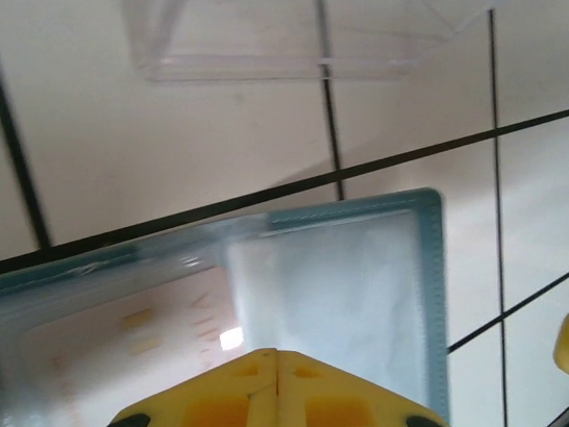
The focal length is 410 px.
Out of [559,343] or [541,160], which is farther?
[541,160]

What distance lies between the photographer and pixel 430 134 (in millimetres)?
180

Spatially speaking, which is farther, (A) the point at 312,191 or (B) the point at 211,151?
(A) the point at 312,191

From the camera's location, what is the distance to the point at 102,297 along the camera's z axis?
10.8 cm

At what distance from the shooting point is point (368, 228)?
149 mm

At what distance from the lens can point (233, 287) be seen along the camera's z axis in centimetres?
12.7

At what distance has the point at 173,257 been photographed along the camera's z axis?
0.12 metres

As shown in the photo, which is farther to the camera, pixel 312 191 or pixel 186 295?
pixel 312 191

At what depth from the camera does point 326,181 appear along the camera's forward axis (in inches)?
6.03

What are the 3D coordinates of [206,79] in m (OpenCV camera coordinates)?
(-0.024, -0.041, 0.125)

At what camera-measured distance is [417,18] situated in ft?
0.55

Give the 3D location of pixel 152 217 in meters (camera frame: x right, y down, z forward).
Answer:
(-0.039, 0.001, 0.121)

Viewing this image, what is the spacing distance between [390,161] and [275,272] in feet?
0.23

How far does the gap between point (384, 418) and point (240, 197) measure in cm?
8.6

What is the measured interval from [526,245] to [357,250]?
0.14m

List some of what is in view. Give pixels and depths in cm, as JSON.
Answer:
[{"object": "tray", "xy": [313, 31], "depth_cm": 14.2}, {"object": "card holder", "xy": [354, 281], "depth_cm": 14.8}]

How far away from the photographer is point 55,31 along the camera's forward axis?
10.2cm

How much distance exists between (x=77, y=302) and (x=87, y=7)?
0.08 m
